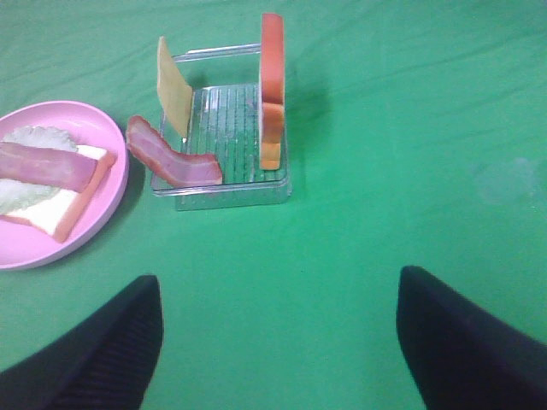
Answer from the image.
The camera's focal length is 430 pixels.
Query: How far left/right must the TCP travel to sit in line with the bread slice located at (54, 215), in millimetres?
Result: 212 millimetres to the left
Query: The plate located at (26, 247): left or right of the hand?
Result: Left
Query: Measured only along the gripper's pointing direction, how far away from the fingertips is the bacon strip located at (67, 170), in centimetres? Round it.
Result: 32 centimetres
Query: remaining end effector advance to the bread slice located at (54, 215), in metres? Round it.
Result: 0.29 metres
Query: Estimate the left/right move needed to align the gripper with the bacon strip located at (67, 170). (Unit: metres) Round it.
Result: 0.20 metres to the left
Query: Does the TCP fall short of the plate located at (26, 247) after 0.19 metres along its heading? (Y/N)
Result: Y
